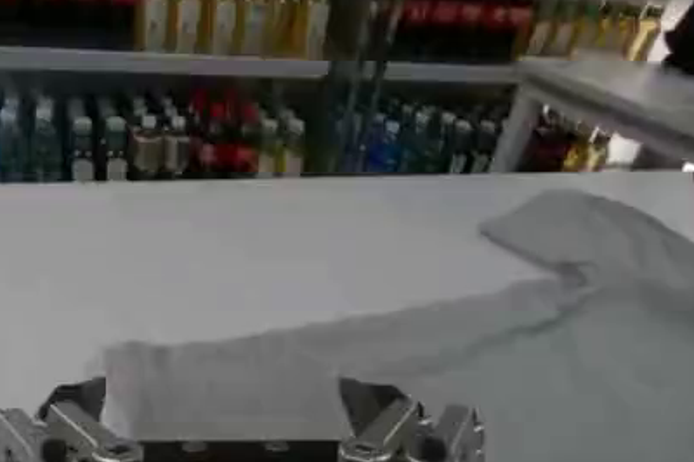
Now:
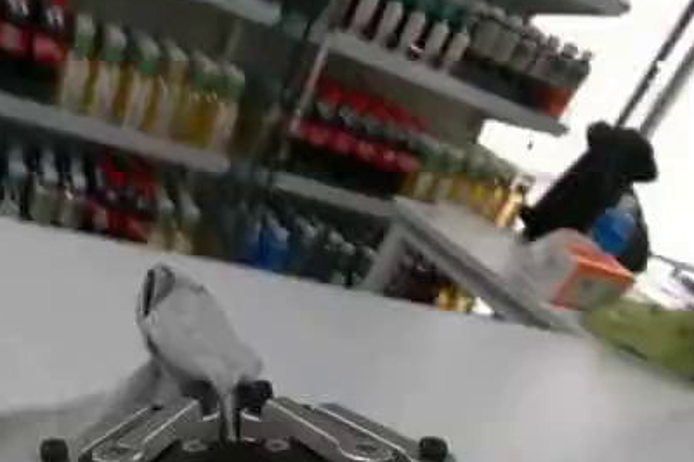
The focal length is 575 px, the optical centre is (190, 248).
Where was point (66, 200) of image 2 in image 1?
[170, 144]
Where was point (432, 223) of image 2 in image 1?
[575, 77]
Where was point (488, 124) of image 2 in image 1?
out of view
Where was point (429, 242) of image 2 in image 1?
[572, 99]
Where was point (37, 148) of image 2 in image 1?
[126, 99]
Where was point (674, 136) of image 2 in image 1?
out of view
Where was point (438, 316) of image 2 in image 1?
[665, 181]
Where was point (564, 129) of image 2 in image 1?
out of view
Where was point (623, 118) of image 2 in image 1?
out of view
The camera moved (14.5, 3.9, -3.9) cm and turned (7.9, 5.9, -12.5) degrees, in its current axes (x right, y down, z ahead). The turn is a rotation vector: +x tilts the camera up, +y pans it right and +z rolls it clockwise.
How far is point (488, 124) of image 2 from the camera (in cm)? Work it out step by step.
In image 1: out of view, so can't triangulate
Estimated depth: about 195.9 cm
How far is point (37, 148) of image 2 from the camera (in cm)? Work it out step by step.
In image 1: (126, 99)
Lens distortion: small
With the camera's turn undone = (126, 99) rotated by (-7.9, -5.9, 12.5) degrees = (93, 163)
Disparity in x = 93 - 37 = 56 px
Pixels from centre = 93 - 190 = -97 px
Depth = (focal length * move right - pixels from centre * move ahead) / disparity = (575 * 14.5 - (-97) * (-3.9)) / 56 = (8337.5 - 378.3) / 56 = 7959.2 / 56 = 142.1 cm
